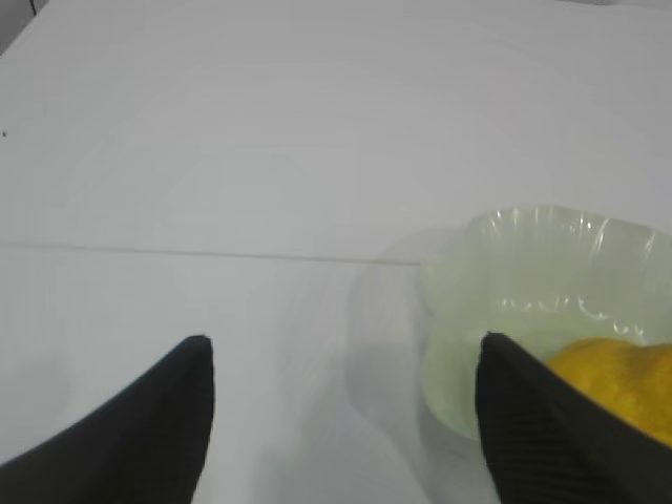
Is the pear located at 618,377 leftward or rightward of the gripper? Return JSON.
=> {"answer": "right"}
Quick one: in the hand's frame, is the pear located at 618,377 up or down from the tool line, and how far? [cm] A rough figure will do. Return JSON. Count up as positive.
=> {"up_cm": -7}
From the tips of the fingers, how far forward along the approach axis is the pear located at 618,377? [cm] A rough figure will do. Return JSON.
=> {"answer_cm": 10}
